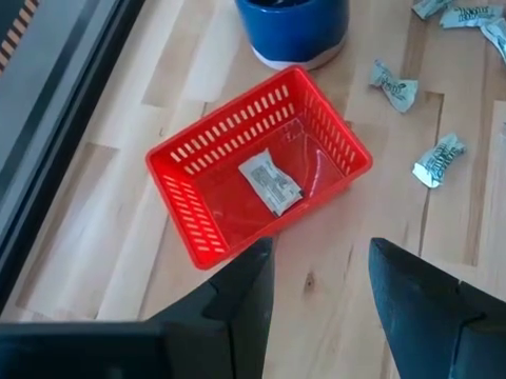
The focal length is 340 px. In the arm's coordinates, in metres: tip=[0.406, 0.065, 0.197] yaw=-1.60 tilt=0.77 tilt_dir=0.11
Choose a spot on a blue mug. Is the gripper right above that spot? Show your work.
Blue mug: at (296, 27)
Going straight down, the gripper lands at: (335, 305)
Offset right in the image ~ -0.019 m
Offset up in the image ~ 0.218 m
Image right, in the arm's axes = (cos(yaw), sin(yaw)) = (cos(-1.60), sin(-1.60)) = (-0.029, -1.000)
Image up, in the arm's axes = (-sin(yaw), cos(yaw)) = (1.000, -0.029)
Move = offset right * image right + offset up * image up = -0.019 * (-0.029, -1.000) + 0.218 * (1.000, -0.029) = (0.219, 0.013) m
Goal = tip + move = (0.406, 0.065) + (0.219, 0.013) = (0.625, 0.078) m
Length of the move = sqrt(0.219**2 + 0.013**2) = 0.219 m
Lined up (within 0.02 m)? 0.219 >= 0.02, so no
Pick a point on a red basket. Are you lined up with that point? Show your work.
Red basket: at (280, 119)
Going straight down, the gripper lands at: (335, 305)
Offset right in the image ~ -0.043 m
Offset up in the image ~ 0.168 m
Image right, in the arm's axes = (cos(yaw), sin(yaw)) = (cos(-1.60), sin(-1.60)) = (-0.029, -1.000)
Image up, in the arm's axes = (-sin(yaw), cos(yaw)) = (1.000, -0.029)
Move = offset right * image right + offset up * image up = -0.043 * (-0.029, -1.000) + 0.168 * (1.000, -0.029) = (0.169, 0.038) m
Goal = tip + move = (0.406, 0.065) + (0.169, 0.038) = (0.575, 0.103) m
Length of the move = sqrt(0.169**2 + 0.038**2) = 0.173 m
Lined up (within 0.02 m)? 0.173 >= 0.02, so no
